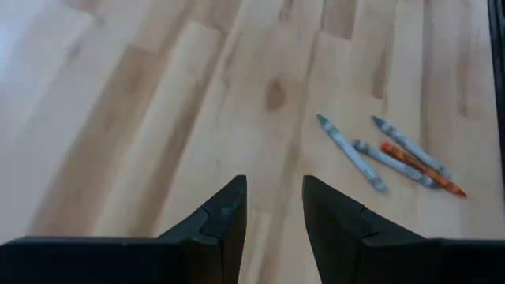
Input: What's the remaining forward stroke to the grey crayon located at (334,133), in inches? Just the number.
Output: 5.5
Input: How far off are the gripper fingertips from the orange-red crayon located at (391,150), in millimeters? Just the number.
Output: 186
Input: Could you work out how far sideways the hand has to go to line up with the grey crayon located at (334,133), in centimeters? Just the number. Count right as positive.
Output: +6.6
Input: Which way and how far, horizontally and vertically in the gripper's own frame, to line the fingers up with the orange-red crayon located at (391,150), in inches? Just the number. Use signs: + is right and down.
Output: [+4.9, +1.4]
